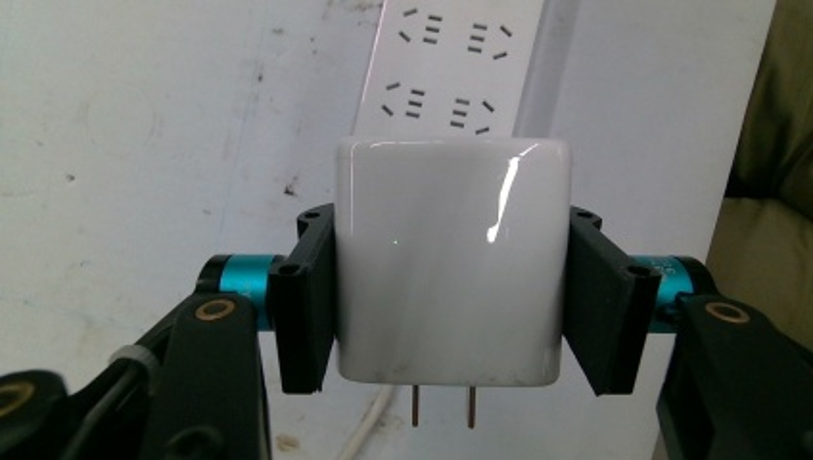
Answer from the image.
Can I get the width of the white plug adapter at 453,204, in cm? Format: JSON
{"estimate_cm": 4.0}
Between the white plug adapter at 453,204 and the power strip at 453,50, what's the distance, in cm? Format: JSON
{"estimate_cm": 18.3}
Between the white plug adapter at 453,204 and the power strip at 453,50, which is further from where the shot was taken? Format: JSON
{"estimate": "power strip"}
